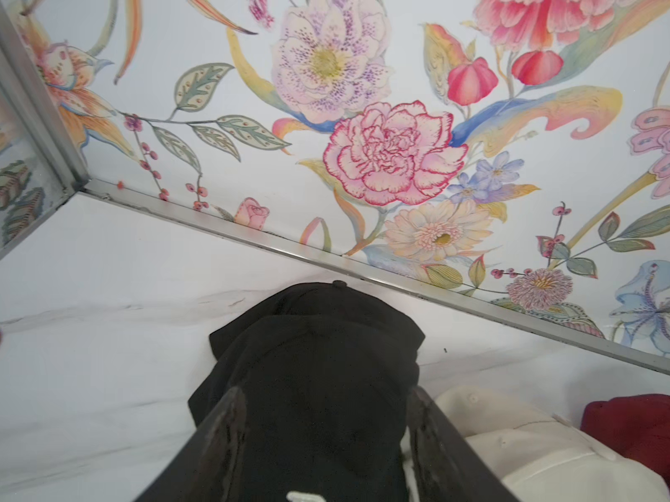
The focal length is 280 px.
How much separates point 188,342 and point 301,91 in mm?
278

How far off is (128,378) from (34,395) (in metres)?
0.072

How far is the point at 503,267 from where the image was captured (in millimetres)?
415

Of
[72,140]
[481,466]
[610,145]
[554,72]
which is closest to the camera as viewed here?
[481,466]

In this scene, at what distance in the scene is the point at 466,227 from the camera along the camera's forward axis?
379 mm

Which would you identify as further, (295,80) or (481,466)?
(295,80)

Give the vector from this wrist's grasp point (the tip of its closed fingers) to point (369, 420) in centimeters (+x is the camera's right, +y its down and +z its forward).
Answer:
(2.7, 6.5, 10.8)

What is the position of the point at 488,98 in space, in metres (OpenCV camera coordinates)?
(0.147, -0.138, 0.273)

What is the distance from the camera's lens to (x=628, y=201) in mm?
323

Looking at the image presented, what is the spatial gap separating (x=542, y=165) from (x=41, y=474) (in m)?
0.531

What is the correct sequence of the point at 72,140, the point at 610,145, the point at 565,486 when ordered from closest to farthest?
the point at 565,486 < the point at 610,145 < the point at 72,140

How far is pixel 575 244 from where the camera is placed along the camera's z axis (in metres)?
0.374

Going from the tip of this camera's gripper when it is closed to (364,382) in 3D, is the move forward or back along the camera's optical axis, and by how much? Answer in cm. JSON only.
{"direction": "forward", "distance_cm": 11.7}

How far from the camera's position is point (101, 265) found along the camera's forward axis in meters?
0.329

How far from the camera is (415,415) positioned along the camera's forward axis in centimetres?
8.8

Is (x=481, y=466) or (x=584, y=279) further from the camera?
(x=584, y=279)

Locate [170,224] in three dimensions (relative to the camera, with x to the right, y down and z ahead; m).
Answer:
(-0.230, -0.036, 0.387)

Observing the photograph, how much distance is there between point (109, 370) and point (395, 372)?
0.887 ft

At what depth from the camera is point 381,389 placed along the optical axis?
0.701 feet

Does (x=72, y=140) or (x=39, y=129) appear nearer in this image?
(x=39, y=129)

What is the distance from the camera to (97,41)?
0.284 metres

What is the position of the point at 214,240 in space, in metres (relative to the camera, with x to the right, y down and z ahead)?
(-0.169, -0.014, 0.388)

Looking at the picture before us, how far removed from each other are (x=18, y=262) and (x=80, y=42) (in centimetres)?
23.7

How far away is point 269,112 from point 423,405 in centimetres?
31.2

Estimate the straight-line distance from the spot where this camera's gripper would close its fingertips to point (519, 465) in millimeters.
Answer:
206

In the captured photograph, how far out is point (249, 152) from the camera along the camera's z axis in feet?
1.150

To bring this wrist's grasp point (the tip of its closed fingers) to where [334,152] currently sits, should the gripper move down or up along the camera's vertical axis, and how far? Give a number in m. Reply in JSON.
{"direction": "up", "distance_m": 0.159}
